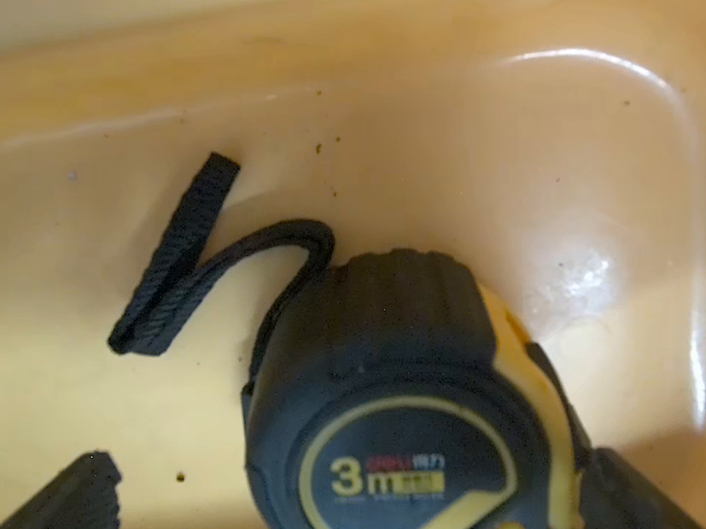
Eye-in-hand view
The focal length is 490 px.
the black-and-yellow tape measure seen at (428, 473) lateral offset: 0.013 m to the right
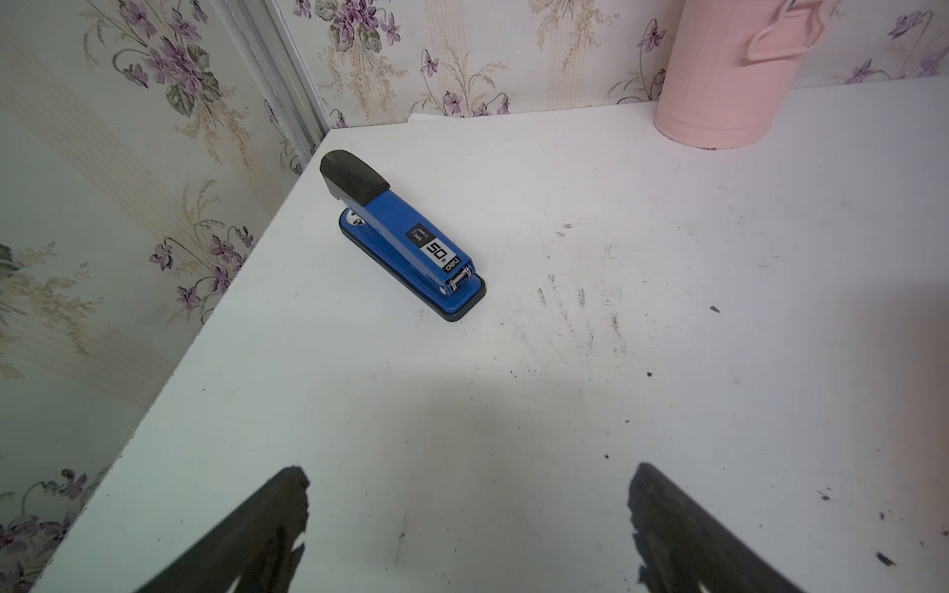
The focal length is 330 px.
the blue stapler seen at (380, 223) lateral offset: 0.058 m to the left
